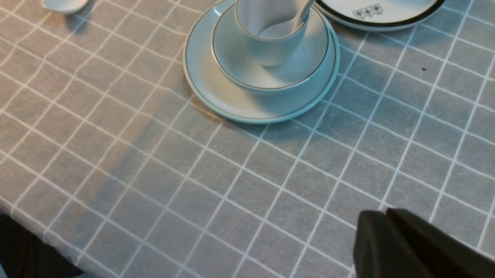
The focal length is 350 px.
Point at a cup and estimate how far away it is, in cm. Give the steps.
Position in the image: (270, 14)
Edges: (238, 33), (304, 33)
Size in pixels = 304 - 238 = 66 px
Real size ≈ 6.5 cm
Depth = focal length * real size / size in pixels = 350 * 6.5 / 66 = 34.5 cm
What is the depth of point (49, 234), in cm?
36.4
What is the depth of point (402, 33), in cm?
43.9
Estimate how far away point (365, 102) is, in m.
0.405
